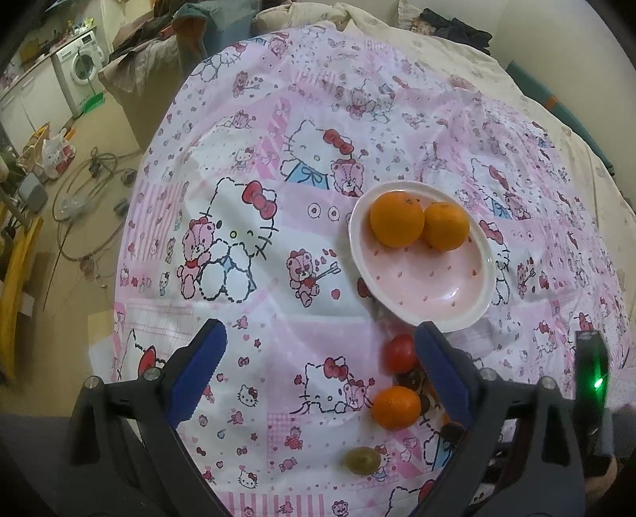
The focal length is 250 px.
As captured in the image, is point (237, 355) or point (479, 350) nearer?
point (237, 355)

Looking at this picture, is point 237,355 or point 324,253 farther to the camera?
point 324,253

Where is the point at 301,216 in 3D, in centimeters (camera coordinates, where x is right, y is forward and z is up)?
(-1.9, 25.4, 4.0)

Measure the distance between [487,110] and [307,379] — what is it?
0.79m

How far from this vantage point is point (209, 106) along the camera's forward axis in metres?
0.30

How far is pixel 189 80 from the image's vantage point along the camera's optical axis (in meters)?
0.26

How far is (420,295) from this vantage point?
0.25m

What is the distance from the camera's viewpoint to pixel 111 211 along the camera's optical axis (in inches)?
30.17

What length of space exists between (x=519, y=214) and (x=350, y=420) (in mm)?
416

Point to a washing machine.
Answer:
(82, 68)

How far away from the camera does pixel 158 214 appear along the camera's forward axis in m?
0.25

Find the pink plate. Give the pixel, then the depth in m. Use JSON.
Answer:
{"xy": [475, 304], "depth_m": 0.234}

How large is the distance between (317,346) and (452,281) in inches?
7.12

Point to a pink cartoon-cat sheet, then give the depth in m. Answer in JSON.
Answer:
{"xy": [254, 223], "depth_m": 0.234}

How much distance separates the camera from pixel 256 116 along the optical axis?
30.1 centimetres

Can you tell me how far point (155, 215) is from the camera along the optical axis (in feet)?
0.82

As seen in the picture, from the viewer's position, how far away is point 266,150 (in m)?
0.28

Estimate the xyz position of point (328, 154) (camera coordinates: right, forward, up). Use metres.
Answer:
(0.012, 0.311, 0.135)

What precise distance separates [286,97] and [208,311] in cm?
32.2

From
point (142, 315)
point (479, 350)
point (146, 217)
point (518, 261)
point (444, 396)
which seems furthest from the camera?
point (518, 261)
